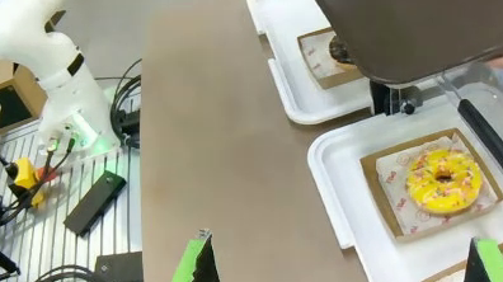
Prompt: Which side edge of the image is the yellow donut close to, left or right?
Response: Right.

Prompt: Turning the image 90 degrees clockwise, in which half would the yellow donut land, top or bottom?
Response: Bottom.

